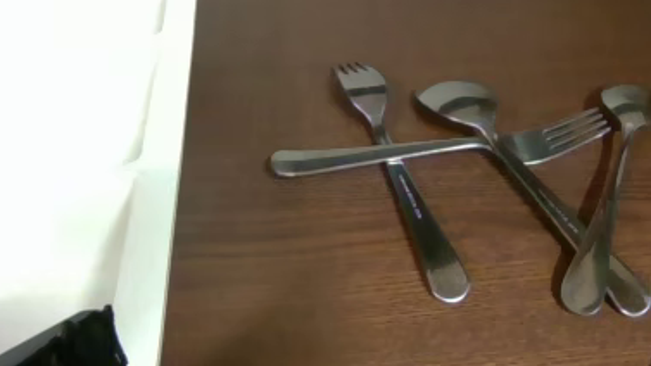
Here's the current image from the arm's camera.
Determine how far the end effector tips are from the metal utensil near (544, 144). Give it in centimetres. Digits only.
25.3
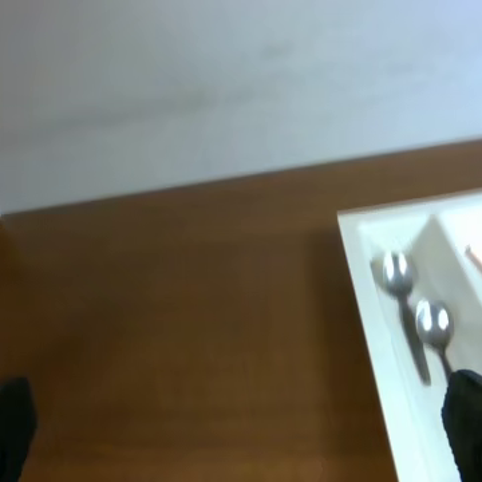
Determine how far the end effector tips are from the metal utensil near (396, 268). Give it in centimetres. Digits only.
36.0
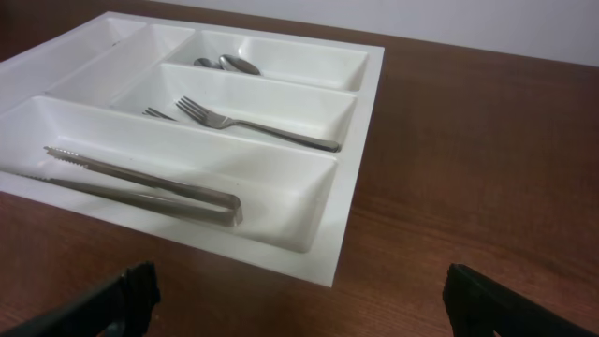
Determine how far the end effector tips are from the fork near (204, 116). Give it in centimetres. Digits only.
29.3
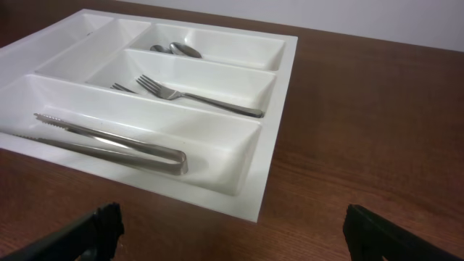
Determine how far the end effector tips are from the metal utensil near (176, 169). Give it in centimetres. Digits only.
17.3
